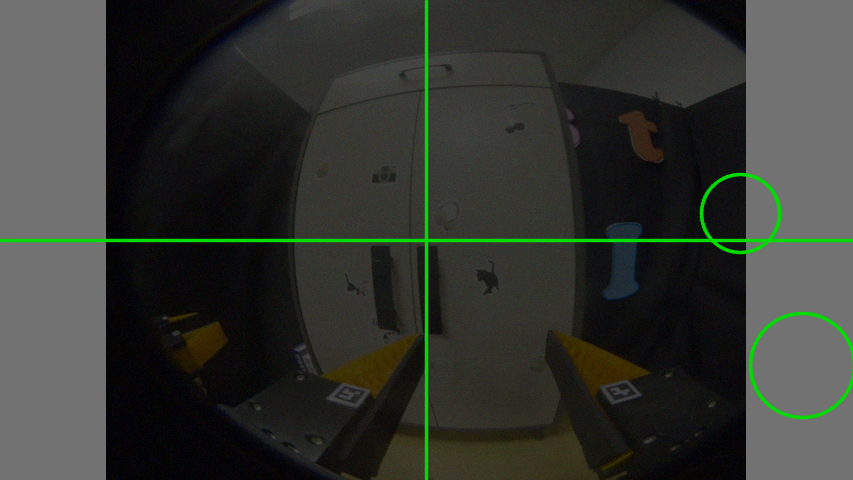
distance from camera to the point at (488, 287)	342 millimeters.
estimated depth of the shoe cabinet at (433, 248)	340 millimeters.
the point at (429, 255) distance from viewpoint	341 millimeters.
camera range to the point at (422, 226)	368 millimeters.
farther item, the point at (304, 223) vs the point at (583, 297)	The point at (304, 223).
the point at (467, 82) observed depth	365 millimeters.
